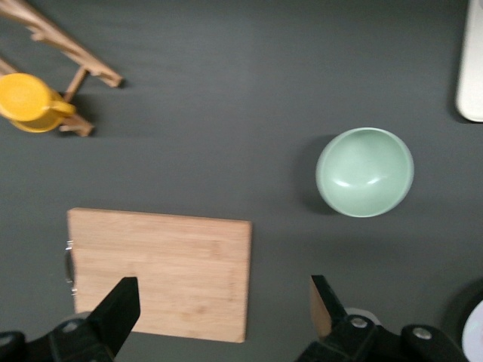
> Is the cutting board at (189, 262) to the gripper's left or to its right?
Left.
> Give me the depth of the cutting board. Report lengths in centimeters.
52.6 cm.
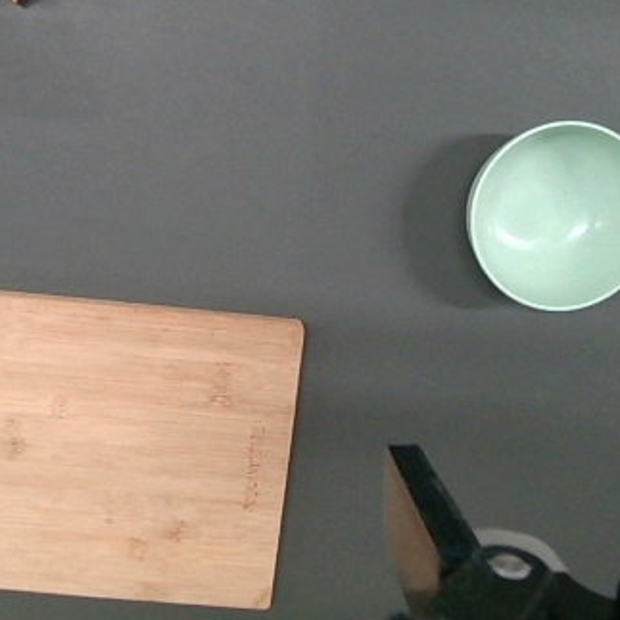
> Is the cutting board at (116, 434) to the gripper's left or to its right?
Left.
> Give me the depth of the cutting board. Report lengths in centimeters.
57.4 cm.
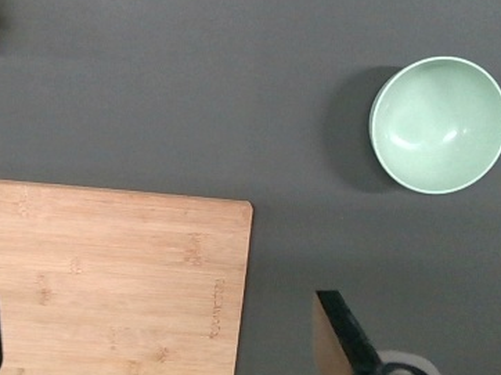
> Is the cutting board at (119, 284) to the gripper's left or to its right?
Left.
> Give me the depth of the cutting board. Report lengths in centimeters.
57.3 cm.
